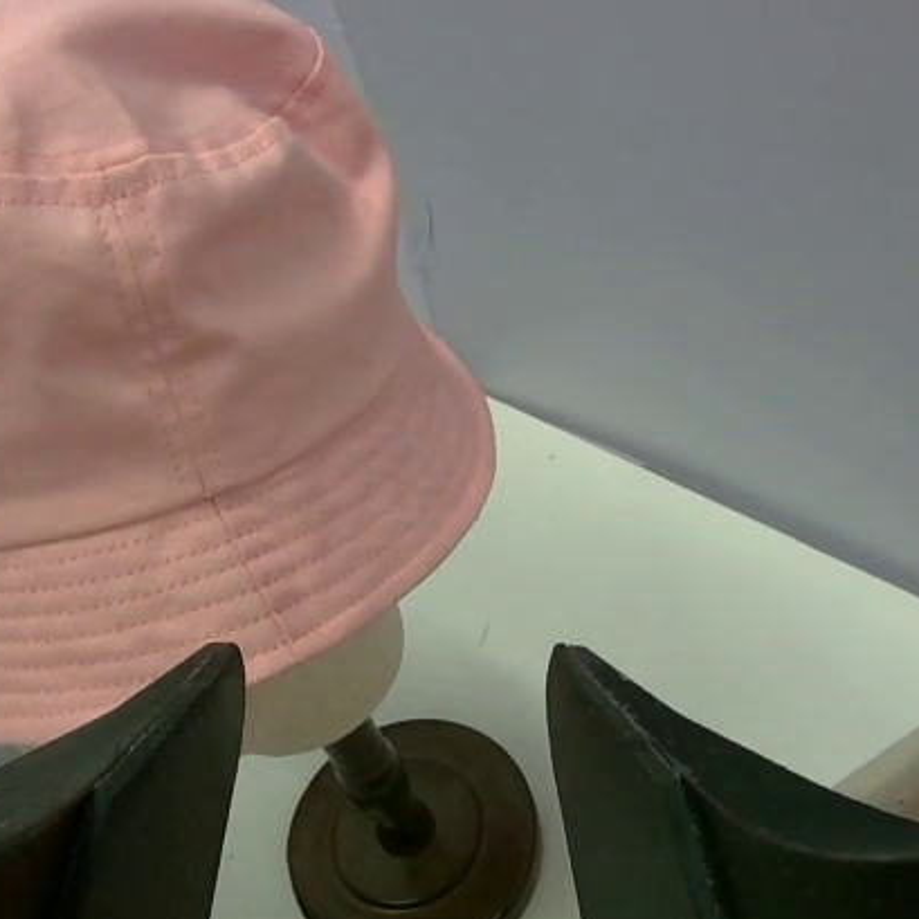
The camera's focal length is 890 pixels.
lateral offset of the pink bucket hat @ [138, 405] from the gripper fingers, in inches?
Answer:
Left by 2.2 in.
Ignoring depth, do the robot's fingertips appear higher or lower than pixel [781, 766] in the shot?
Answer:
Higher.
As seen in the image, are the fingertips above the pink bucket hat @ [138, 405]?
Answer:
No.
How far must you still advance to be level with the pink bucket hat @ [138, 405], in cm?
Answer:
Approximately 7.5 cm.
